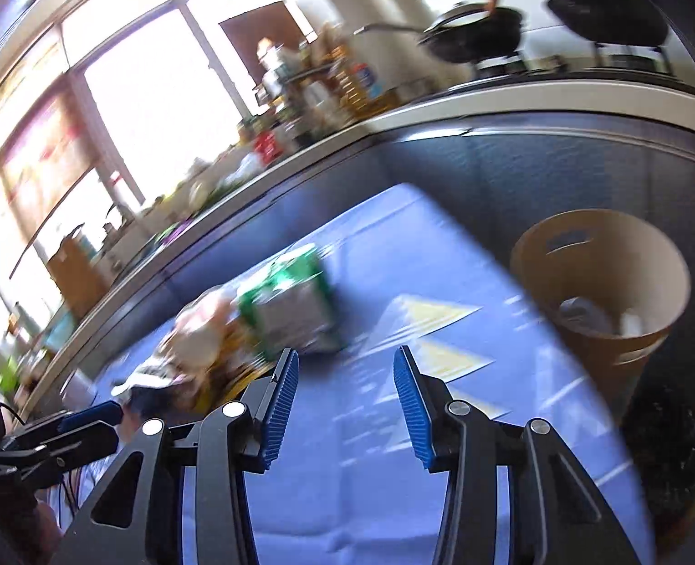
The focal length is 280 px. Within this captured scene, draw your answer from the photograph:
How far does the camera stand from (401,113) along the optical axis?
59.4 cm

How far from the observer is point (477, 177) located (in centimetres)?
53.4

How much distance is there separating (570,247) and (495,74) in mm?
501

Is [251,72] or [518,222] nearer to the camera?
[518,222]

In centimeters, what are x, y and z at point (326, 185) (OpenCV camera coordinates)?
(-6.2, -28.8, 79.7)

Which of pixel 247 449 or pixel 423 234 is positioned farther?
pixel 423 234

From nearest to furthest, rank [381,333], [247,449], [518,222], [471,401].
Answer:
1. [247,449]
2. [471,401]
3. [381,333]
4. [518,222]

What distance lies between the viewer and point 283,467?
0.531 feet

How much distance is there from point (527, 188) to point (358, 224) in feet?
1.09

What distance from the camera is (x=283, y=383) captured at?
0.297 feet

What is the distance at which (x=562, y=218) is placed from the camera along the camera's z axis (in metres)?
0.27

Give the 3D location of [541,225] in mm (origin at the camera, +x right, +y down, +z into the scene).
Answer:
(232, -69, 273)

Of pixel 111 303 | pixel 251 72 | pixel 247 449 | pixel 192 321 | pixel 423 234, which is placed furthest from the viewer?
pixel 251 72

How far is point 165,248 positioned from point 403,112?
72.5cm

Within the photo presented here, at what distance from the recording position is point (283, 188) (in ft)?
2.47

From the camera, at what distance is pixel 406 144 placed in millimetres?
682

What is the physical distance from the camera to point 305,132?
3.379 feet

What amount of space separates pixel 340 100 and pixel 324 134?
16.3 centimetres

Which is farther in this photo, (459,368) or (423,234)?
(423,234)

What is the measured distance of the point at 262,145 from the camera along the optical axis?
41.89 inches

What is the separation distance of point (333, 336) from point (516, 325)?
146 millimetres

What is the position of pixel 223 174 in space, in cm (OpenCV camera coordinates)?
(-53.9, -47.3, 107.8)

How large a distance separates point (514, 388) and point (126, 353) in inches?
32.03
